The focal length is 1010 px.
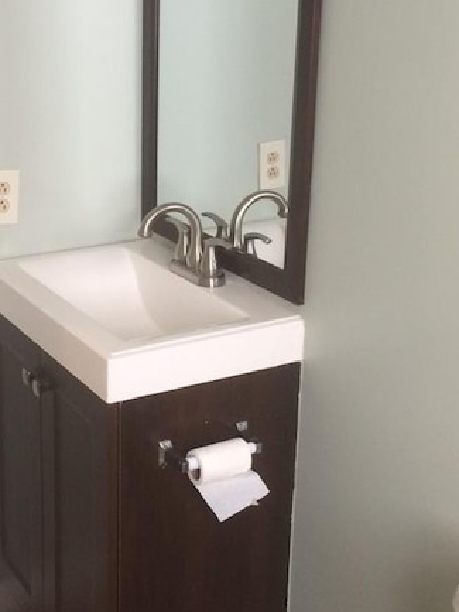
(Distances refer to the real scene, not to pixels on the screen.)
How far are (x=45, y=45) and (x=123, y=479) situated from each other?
97cm

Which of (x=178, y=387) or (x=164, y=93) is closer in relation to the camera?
(x=178, y=387)

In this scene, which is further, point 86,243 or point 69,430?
point 86,243

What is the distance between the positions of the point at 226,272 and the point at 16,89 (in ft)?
2.00

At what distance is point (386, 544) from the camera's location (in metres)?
1.85

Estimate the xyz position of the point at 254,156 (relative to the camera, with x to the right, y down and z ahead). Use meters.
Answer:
(0.05, -0.30, 2.02)

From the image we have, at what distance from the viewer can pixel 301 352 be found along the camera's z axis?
1974 millimetres

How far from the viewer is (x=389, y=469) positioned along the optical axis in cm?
181

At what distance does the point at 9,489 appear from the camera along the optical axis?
2.34 m

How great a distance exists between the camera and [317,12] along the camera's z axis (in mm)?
1756

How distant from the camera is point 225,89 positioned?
6.85 ft

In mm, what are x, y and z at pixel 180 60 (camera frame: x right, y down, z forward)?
(-110, -548, 2212)

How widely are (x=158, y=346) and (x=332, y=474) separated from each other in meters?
0.44

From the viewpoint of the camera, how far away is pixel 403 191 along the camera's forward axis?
5.45 feet

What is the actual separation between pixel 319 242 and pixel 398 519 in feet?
1.67

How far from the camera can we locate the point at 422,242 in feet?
5.38

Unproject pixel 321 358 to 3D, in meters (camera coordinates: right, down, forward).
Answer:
(0.17, 0.10, 1.93)

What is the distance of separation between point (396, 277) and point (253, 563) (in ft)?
2.31

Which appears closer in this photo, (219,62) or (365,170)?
(365,170)

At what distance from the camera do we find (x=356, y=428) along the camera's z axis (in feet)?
6.14

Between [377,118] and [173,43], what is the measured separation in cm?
70
